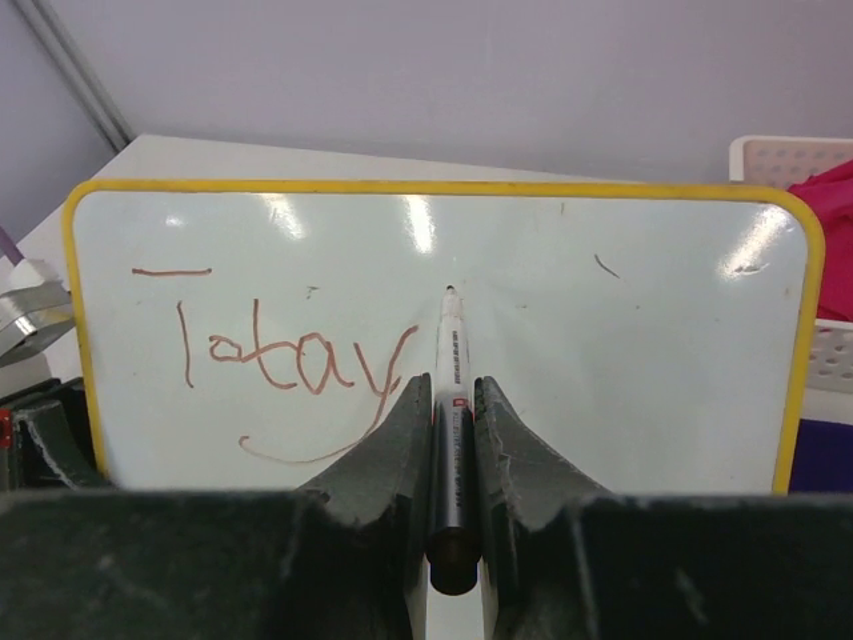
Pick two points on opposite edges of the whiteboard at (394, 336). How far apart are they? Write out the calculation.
Actual span ≈ 35.0 cm
Edges: (79, 333), (808, 340)
Span in pixels = √((808 − 79)² + (340 − 333)²) = 729 px
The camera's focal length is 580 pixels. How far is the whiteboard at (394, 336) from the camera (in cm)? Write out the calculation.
Distance = focal length × actual span / span in pixels = 580 × 35.0 / 729 = 27.8 cm
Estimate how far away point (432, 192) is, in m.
0.249
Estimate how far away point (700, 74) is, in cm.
51.9
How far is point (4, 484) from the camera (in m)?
0.288
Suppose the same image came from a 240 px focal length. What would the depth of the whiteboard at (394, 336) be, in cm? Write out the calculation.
Distance = focal length × actual span / span in pixels = 240 × 35.0 / 729 = 11.5 cm
